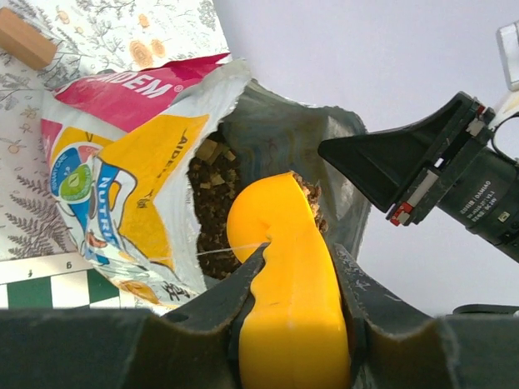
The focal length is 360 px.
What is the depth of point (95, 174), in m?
0.270
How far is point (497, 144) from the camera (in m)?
0.677
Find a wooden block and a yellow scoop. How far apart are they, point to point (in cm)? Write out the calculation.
Wooden block: pixel (7, 29), depth ≈ 32.6 cm
Yellow scoop: pixel (293, 350), depth ≈ 7.2 cm
Offset in the image plane ≈ 33.2 cm
Depth offset = 32.6 − 7.2 = 25.4 cm
Straight-line distance = √(offset in the image plane² + depth offset²) = √(33.2² + 25.4²) = 41.8 cm
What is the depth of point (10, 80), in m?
0.343
